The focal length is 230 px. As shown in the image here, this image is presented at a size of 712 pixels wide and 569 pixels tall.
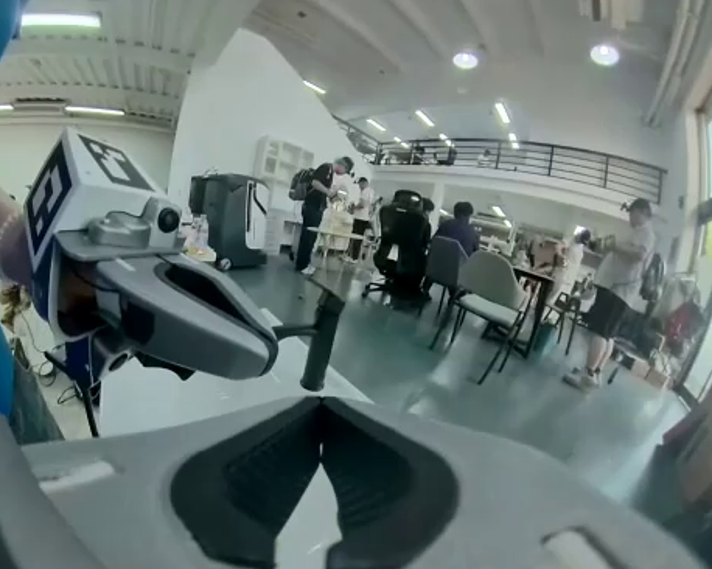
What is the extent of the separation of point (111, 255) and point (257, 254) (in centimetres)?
271.6

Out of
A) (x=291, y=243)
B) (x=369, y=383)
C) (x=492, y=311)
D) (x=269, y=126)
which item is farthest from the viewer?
(x=291, y=243)

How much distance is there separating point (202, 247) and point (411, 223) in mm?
1826

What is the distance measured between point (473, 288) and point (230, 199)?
233.6 centimetres

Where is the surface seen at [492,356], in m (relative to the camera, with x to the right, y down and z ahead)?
(1.156, 0.607, 1.820)

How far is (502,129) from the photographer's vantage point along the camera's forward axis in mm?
4818

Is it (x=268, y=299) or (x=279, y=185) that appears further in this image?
(x=279, y=185)

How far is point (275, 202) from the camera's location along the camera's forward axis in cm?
355.1

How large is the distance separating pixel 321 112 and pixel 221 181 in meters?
2.895

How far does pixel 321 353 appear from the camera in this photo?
1.249 ft

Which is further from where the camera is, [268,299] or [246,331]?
[268,299]

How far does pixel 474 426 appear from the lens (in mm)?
1040

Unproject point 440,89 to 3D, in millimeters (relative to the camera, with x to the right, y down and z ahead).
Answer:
(2354, -5021, 4877)

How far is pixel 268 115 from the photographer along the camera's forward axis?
9.916 feet

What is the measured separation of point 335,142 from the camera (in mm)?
4263

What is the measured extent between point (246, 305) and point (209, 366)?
5.2 centimetres

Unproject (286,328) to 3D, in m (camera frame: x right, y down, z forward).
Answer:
(-0.106, 0.069, 0.344)

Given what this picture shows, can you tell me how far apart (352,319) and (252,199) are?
1.678 meters

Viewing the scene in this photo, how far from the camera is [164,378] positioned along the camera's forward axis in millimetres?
333

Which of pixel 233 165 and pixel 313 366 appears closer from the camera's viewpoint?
pixel 313 366

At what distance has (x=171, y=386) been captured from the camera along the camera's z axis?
0.334m

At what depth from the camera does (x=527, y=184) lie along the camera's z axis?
423.9cm

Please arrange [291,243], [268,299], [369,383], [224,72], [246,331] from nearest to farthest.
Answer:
[246,331] → [369,383] → [268,299] → [224,72] → [291,243]
